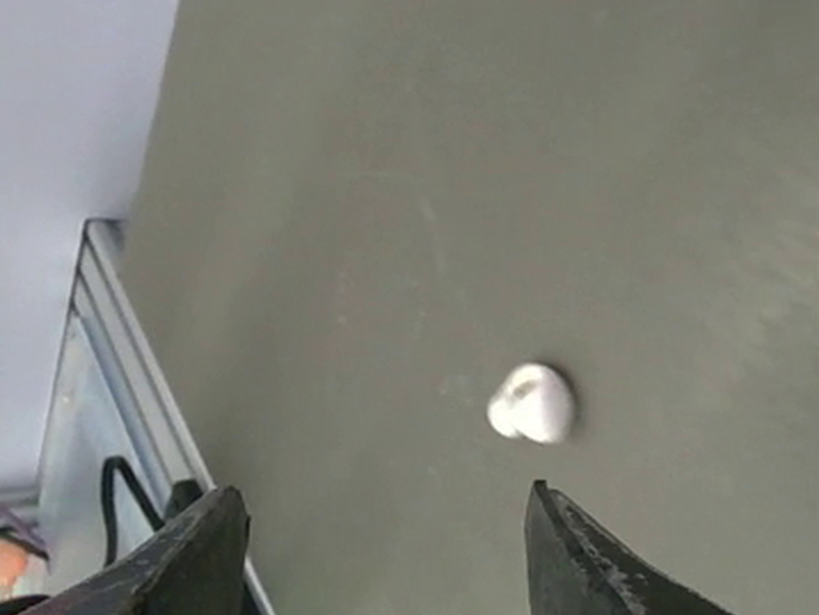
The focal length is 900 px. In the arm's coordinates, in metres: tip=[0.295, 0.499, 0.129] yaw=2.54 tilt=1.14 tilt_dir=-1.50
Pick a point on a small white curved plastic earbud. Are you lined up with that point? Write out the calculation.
Small white curved plastic earbud: pixel (534, 408)
Where the gripper would land if it went straight down: (754, 448)
Error right in the image ~ -0.065 m
Error up in the image ~ 0.005 m
Image right, in the arm's axes = (cos(yaw), sin(yaw)) = (cos(2.54), sin(2.54)) = (-0.824, 0.566)
Image up, in the arm's axes = (-sin(yaw), cos(yaw)) = (-0.566, -0.824)
Move = error right * image right + error up * image up = -0.065 * (-0.824, 0.566) + 0.005 * (-0.566, -0.824) = (0.051, -0.041) m
Goal = tip + move = (0.295, 0.499) + (0.051, -0.041) = (0.346, 0.458) m
Distance to move = sqrt(0.051**2 + (-0.041)**2) = 0.065 m
Lined up (within 0.02 m)? 0.065 >= 0.02, so no
